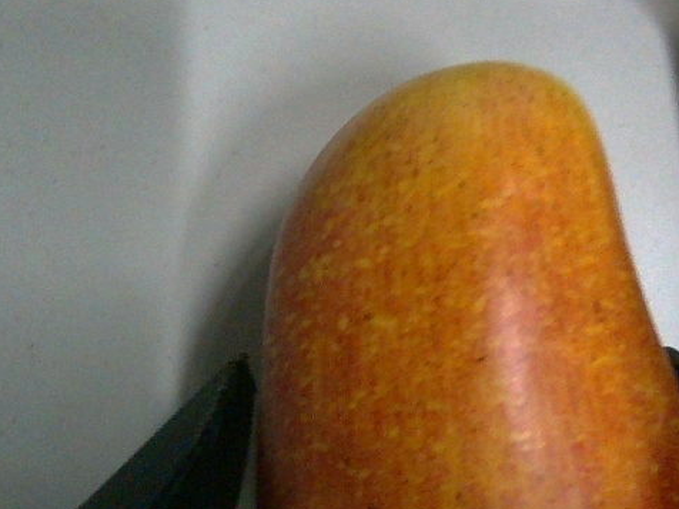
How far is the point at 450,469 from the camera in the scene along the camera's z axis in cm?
5.9

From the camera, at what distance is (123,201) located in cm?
12.2

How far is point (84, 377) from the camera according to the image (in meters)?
0.114

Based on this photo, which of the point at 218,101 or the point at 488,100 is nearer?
the point at 488,100

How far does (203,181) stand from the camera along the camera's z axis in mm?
123

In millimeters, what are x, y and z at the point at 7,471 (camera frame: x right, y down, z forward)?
(-60, 40, 111)

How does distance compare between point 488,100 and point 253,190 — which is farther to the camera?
point 253,190

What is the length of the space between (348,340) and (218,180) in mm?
67

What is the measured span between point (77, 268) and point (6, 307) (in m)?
0.015

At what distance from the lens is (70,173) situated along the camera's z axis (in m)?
0.123

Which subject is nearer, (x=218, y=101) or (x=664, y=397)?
(x=664, y=397)

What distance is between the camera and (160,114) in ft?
0.412

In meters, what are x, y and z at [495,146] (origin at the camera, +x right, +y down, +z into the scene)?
(0.019, -0.013, 0.069)

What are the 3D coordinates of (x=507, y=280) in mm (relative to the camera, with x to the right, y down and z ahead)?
(19, 3, 63)

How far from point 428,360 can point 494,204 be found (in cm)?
2.0

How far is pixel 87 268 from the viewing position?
0.119 metres

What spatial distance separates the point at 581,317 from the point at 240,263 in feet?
0.240

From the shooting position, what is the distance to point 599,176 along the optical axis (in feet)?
0.245

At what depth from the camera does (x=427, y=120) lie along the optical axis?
0.233 feet
